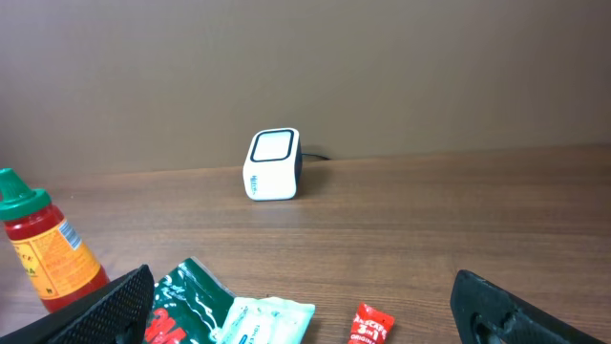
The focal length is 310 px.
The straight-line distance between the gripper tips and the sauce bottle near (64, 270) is 13.2 inches.
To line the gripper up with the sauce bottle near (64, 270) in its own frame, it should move 9.6 inches to the left and 6.0 inches down.
